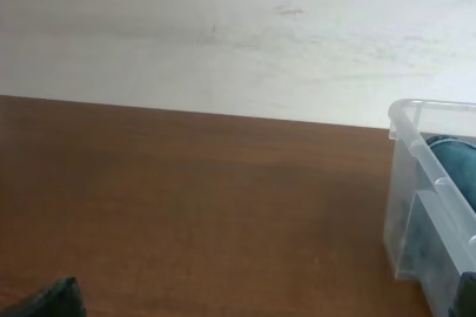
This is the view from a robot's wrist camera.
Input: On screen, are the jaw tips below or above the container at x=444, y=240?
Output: The jaw tips appear below the container at x=444, y=240 in the image.
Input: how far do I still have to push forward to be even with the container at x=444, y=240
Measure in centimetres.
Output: 10 centimetres more.
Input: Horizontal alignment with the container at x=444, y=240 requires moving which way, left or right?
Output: Right.
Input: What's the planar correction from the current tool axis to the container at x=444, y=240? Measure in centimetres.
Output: The gripper should go 10 centimetres right and 6 centimetres down.
